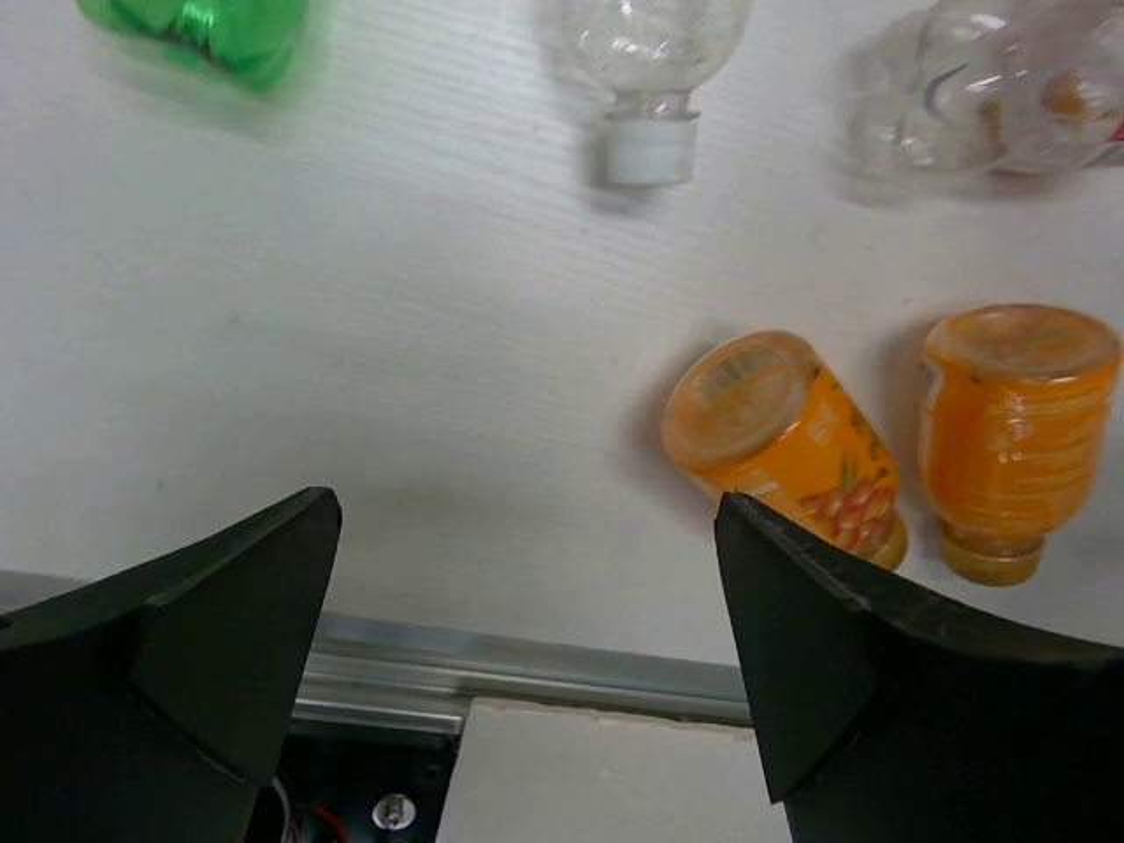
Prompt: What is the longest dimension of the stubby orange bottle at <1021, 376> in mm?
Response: 126 mm

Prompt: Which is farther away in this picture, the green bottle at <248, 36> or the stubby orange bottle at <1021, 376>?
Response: the stubby orange bottle

